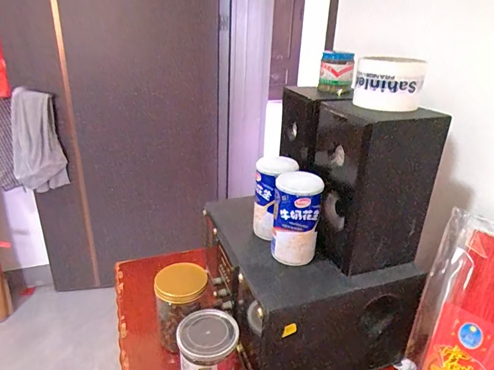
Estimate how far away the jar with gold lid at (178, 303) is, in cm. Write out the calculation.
Endpoints: (177, 263), (177, 352)
Real span ≈ 14.4 cm
Apparent span = 352 − 263 = 89 px
Focal length ≈ 370 px
Depth = focal length × real span ÷ apparent span = 370 × 14.4 ÷ 89 = 59.9 cm
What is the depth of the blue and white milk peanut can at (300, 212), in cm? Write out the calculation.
Endpoints: (301, 170), (292, 266)
Real span ≈ 13.9 cm
Apparent span = √((301 − 292)² + (266 − 170)²) = 96 px
Depth = focal length × real span ÷ apparent span = 370 × 13.9 ÷ 96 = 53.6 cm
